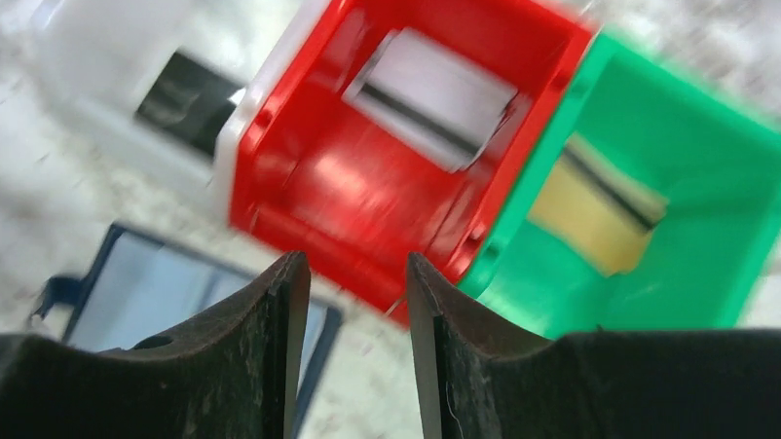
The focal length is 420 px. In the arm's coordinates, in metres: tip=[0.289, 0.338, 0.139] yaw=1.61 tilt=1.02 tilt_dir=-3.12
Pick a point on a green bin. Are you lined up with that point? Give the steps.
Green bin: at (673, 136)
Where the gripper would land if lowered vertically: (359, 264)
Offset right in the image: about 0.173 m
Offset up in the image: about 0.067 m
Image right, in the arm's axes = (cos(yaw), sin(yaw)) = (cos(1.61), sin(1.61)) = (-0.039, 0.999)
Image up, in the arm's axes = (-sin(yaw), cos(yaw)) = (-0.999, -0.039)
Move = offset right * image right + offset up * image up = 0.173 * (-0.039, 0.999) + 0.067 * (-0.999, -0.039) = (-0.074, 0.170) m
Goal = tip + move = (0.289, 0.338) + (-0.074, 0.170) = (0.215, 0.508) m
Length of the move = sqrt((-0.074)^2 + 0.170^2) = 0.185 m
Lined up (within 0.02 m)? 0.185 >= 0.02, so no
